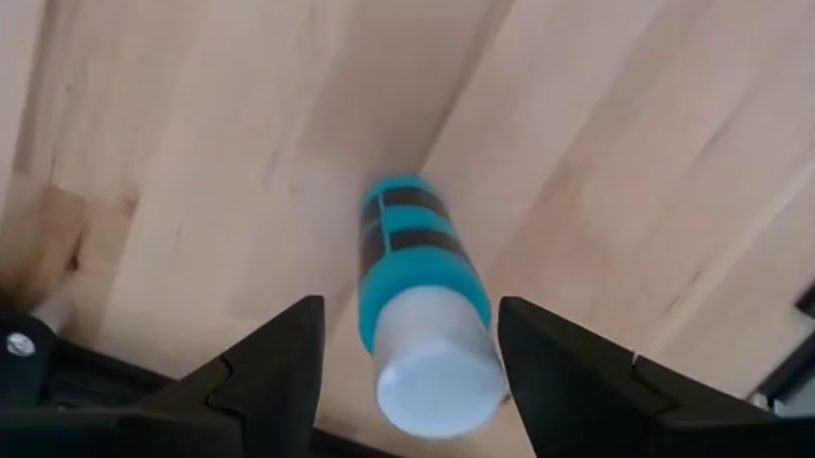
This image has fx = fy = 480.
What is the forward (approach-axis) distance from the jaw tips to the small teal bottle at pixel column 411, row 256? Answer in metres.
=> around 0.024m
